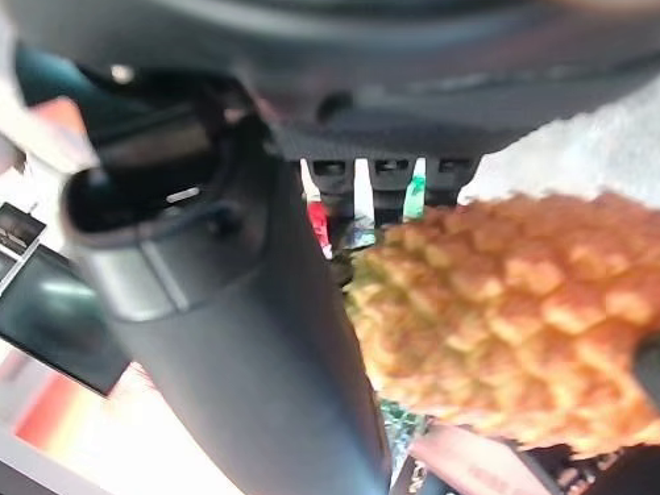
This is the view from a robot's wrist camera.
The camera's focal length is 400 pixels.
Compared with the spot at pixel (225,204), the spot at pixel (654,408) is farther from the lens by six centimetres.
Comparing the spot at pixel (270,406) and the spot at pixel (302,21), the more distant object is the spot at pixel (270,406).
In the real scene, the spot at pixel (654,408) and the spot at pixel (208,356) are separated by thirteen centimetres, point to point.
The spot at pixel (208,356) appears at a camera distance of six centimetres.
